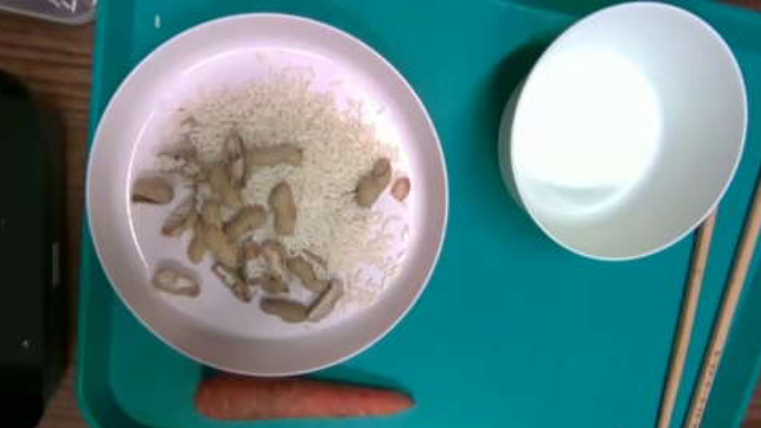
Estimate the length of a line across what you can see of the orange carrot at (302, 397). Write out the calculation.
Real size ≈ 12.8 cm
Edge pixels: (195, 397), (411, 397)
Size in pixels = 411 - 195 = 216 px
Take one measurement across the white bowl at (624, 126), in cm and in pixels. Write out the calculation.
Real size ≈ 12.0 cm
Edge pixels: (547, 49), (709, 211)
Size in pixels = √((709 - 547)² + (211 - 49)²) = 229 px
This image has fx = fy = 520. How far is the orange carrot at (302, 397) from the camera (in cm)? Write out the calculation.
Distance from the camera = focal length · real size / size in pixels = 520 · 12.8 / 216 = 30.8 cm
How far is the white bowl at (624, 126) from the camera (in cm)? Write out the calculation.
Distance from the camera = focal length · real size / size in pixels = 520 · 12.0 / 229 = 27.2 cm
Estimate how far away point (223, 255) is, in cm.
27.6
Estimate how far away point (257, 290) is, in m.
0.294
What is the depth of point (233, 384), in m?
0.290
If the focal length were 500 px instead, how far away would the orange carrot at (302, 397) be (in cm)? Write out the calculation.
Distance from the camera = focal length · real size / size in pixels = 500 · 12.8 / 216 = 29.6 cm
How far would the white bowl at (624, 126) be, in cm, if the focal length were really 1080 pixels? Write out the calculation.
Distance from the camera = focal length · real size / size in pixels = 1080 · 12.0 / 229 = 56.6 cm
